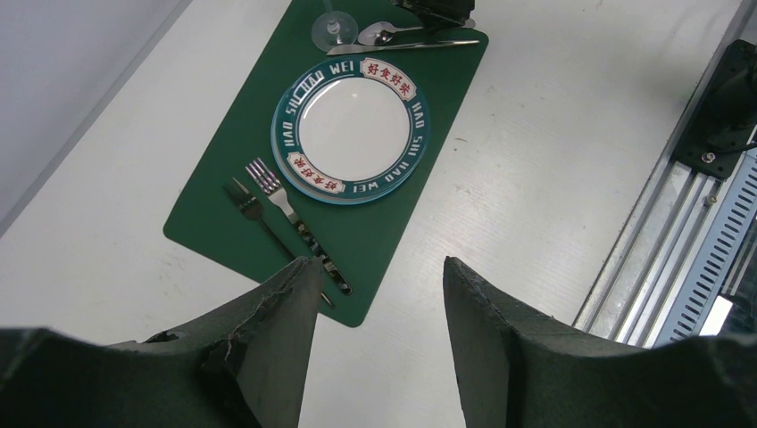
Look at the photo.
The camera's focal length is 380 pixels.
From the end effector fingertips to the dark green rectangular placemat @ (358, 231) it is thirty-five centimetres.
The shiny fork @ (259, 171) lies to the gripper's left.
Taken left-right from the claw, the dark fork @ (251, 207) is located seventeen centimetres to the left.
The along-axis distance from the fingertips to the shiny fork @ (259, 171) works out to thirty-two centimetres.
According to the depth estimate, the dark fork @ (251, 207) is fifty-one centimetres from the camera.
